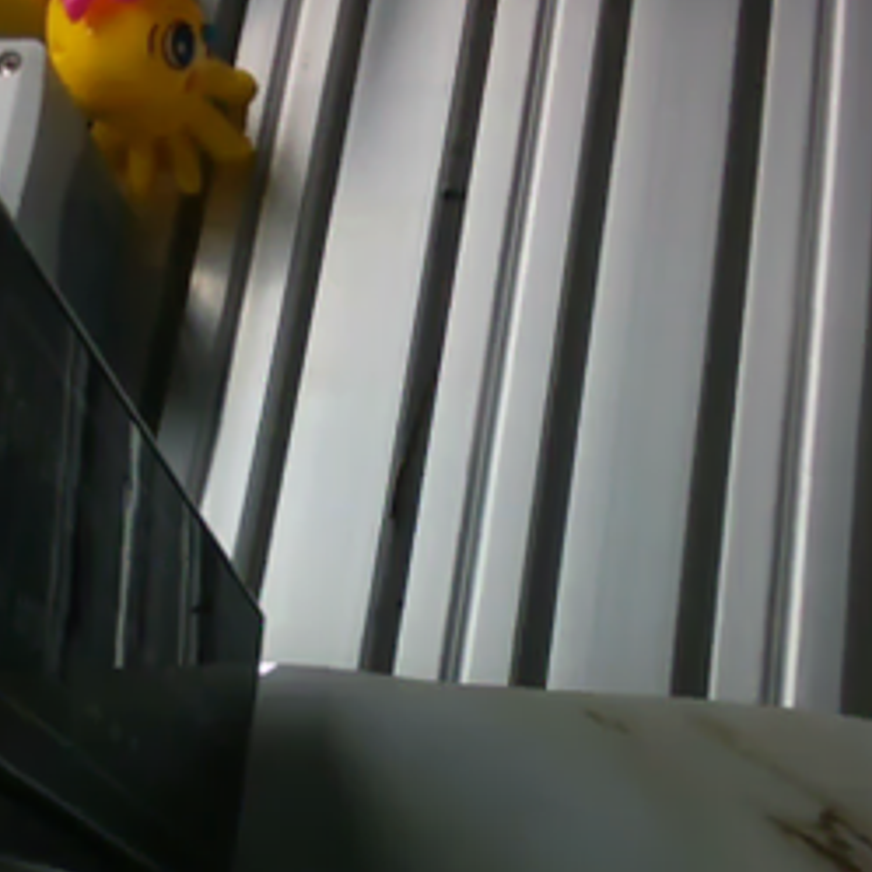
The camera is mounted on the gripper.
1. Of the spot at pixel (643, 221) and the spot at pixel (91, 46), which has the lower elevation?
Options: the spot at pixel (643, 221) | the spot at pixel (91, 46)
the spot at pixel (643, 221)
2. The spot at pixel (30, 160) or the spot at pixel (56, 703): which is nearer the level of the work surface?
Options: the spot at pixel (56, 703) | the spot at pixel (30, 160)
the spot at pixel (30, 160)
